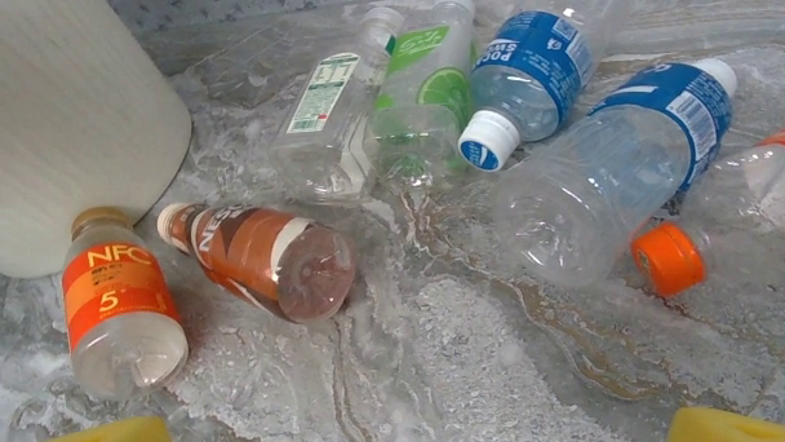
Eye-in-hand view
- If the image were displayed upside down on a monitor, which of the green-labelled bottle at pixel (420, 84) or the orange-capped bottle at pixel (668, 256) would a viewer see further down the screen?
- the green-labelled bottle
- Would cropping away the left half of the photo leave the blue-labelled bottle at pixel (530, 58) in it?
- yes
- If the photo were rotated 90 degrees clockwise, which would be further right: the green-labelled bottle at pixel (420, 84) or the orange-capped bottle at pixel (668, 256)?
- the green-labelled bottle
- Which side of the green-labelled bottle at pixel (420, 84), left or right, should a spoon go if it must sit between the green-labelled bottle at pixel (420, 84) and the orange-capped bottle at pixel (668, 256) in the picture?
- right
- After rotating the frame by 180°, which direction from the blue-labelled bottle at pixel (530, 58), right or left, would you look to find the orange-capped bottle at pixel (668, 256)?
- left
